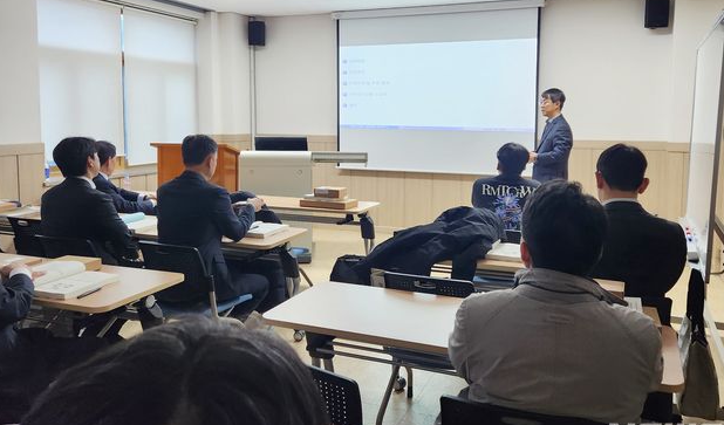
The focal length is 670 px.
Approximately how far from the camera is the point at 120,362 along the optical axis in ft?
1.44

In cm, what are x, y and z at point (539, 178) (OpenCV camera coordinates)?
(154, -29, 581)

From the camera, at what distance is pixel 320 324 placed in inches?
88.5

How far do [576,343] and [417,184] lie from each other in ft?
21.3

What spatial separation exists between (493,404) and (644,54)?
6.28m

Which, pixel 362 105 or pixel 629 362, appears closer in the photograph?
pixel 629 362

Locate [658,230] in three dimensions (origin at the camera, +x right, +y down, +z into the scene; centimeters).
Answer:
(115, 7, 259)

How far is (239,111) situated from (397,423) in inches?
242

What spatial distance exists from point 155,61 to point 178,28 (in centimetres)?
60

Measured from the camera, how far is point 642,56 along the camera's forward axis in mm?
6864

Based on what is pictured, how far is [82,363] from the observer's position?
447 mm

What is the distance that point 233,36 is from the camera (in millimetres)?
8269

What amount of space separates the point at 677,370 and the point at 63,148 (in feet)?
9.80

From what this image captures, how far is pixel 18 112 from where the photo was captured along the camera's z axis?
219 inches

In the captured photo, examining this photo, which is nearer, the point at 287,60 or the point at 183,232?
the point at 183,232

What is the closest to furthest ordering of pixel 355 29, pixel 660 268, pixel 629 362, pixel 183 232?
pixel 629 362 < pixel 660 268 < pixel 183 232 < pixel 355 29

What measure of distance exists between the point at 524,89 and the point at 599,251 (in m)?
5.91

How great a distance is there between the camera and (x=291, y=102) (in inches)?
339

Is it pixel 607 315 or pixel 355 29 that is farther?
pixel 355 29

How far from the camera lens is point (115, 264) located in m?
3.57

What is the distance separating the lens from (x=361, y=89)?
8144 mm

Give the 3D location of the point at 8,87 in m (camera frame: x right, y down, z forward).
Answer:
(-2.88, -1.02, 5.46)

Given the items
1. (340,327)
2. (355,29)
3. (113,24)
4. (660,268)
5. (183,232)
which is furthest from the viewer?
(355,29)
